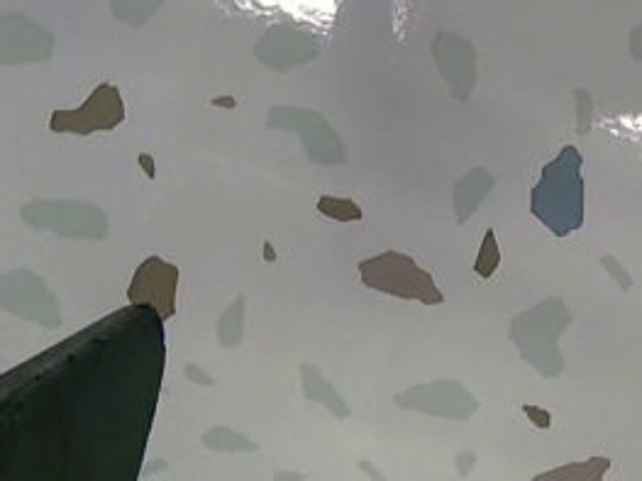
pixel x=389, y=89 depth value:
20.7 centimetres
pixel x=584, y=35 depth value:
19.2 centimetres
pixel x=169, y=452 depth value:
26.7 centimetres
